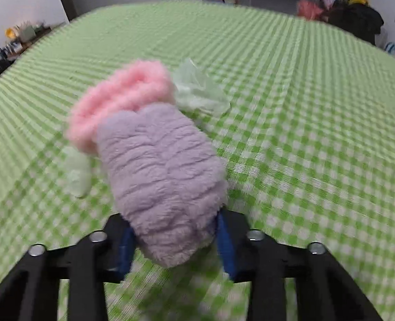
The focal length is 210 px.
* **point (14, 100) depth value:** 0.251 meters.
* **the fuzzy lilac-and-pink sock @ (158, 169) depth value:** 0.091 meters.
* **larger camera distance point (286, 260) or point (320, 150):** Point (320, 150).
* **which nearer point (23, 179) vs point (52, 236):** Point (52, 236).
